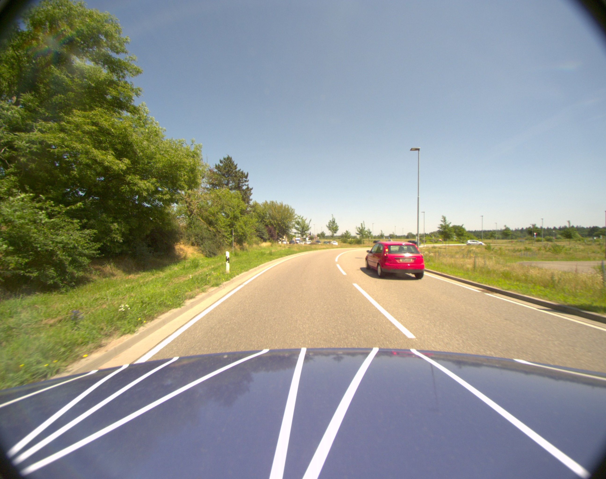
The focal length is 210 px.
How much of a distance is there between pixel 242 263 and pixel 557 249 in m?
35.5

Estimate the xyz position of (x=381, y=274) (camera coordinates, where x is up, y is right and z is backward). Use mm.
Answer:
(-1224, 2905, -7946)

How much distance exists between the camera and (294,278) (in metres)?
9.19

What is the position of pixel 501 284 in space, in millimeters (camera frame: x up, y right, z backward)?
(-1567, 7257, -7830)

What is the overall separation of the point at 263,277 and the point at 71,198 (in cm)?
825

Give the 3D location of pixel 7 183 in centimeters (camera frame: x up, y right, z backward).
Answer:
(199, -1005, -722)

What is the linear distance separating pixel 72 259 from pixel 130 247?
382 cm

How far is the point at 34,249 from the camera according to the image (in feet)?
19.4

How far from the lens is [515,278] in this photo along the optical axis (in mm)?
7975

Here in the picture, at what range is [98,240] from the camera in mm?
8611

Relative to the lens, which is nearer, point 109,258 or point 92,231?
point 92,231

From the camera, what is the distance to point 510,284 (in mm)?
7772

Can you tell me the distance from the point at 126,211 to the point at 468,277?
16372 millimetres

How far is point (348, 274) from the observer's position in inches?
395

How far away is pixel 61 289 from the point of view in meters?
6.60

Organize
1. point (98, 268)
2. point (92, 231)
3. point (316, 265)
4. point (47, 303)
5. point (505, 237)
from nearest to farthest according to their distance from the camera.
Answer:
point (47, 303) < point (92, 231) < point (98, 268) < point (316, 265) < point (505, 237)

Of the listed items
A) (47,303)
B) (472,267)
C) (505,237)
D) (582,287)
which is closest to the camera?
(47,303)

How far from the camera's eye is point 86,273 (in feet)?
27.5

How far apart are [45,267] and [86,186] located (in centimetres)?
472

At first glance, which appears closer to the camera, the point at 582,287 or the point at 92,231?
the point at 582,287

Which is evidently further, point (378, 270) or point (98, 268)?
point (98, 268)

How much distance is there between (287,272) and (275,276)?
1241 millimetres

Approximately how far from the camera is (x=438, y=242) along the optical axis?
73015 millimetres
